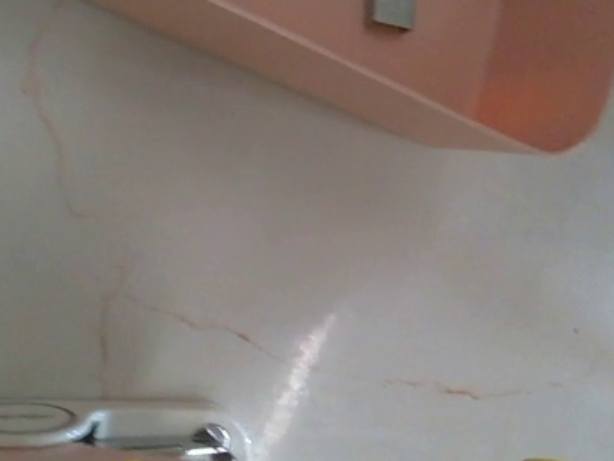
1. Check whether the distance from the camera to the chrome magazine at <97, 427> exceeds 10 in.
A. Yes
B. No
B
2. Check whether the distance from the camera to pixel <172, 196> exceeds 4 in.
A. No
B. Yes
B
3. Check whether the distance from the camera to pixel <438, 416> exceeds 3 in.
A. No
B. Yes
B
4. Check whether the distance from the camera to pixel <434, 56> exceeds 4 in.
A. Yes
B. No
A
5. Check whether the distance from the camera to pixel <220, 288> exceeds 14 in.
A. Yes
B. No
B
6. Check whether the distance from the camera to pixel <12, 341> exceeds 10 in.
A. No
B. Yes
A
